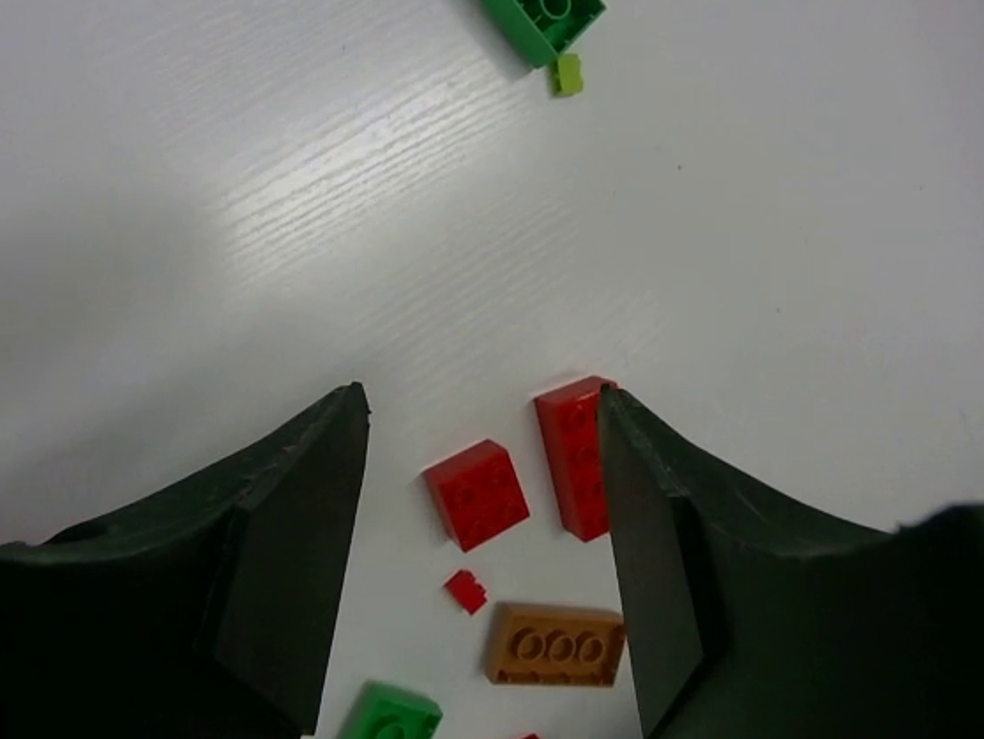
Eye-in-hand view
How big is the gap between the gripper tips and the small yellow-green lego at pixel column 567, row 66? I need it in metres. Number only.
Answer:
0.19
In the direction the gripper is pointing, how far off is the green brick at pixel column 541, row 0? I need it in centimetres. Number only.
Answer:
18
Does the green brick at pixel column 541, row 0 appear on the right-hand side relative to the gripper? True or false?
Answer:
true
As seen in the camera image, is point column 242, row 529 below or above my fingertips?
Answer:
below
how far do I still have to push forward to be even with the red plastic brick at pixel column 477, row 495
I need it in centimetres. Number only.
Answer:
4
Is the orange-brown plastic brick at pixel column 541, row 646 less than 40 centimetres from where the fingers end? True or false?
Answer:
true
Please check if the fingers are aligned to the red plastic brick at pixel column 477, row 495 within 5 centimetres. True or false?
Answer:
false
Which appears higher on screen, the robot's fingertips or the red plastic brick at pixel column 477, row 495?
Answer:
the robot's fingertips
